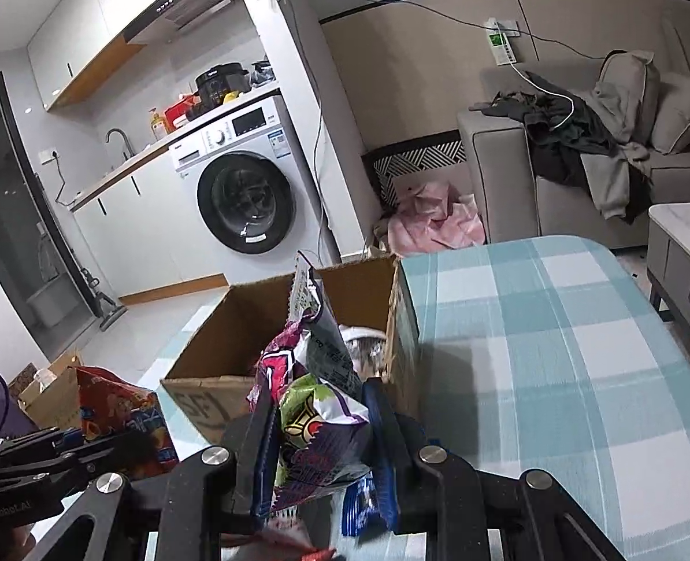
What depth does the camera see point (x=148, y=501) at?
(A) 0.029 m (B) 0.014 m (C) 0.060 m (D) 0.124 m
(C) 0.060 m
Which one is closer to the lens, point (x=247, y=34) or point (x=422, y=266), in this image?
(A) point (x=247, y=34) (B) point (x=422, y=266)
(B) point (x=422, y=266)
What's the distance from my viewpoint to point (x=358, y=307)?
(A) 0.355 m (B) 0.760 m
(A) 0.355 m
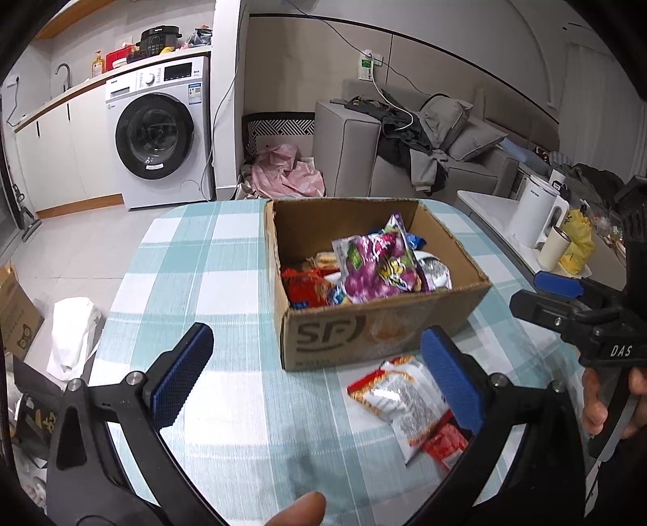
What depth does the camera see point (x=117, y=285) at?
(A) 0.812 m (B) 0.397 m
(A) 0.812 m
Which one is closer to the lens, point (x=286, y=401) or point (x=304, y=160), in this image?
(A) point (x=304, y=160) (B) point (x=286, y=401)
(B) point (x=286, y=401)
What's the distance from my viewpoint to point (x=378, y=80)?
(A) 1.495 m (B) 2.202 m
(A) 1.495 m
